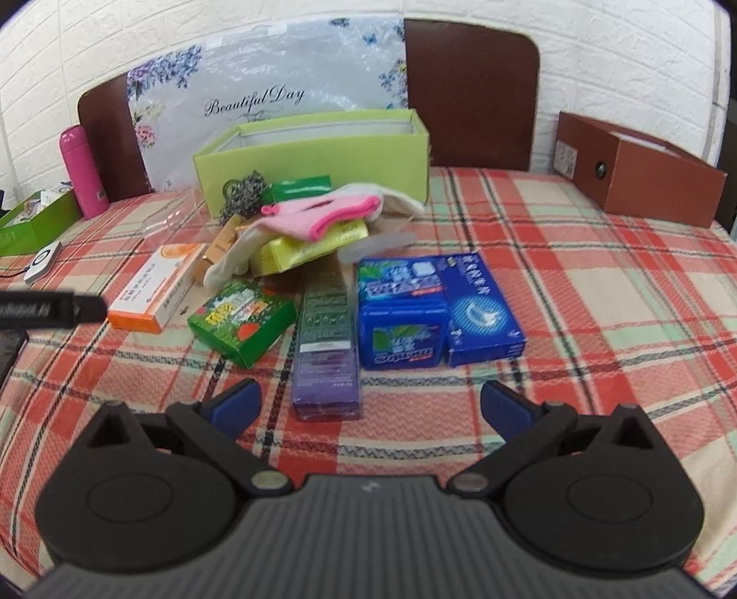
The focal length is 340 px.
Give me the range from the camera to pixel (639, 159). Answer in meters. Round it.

Maybe 0.32 meters.

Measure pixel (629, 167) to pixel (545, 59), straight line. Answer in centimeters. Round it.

approx 23 centimeters

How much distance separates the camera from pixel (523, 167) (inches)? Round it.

Roughly 20 inches.

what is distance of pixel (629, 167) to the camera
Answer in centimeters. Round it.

Close to 33 centimeters.

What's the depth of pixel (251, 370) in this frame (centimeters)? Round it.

The depth is 22 centimeters.

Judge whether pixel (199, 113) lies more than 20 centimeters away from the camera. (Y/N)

Y.

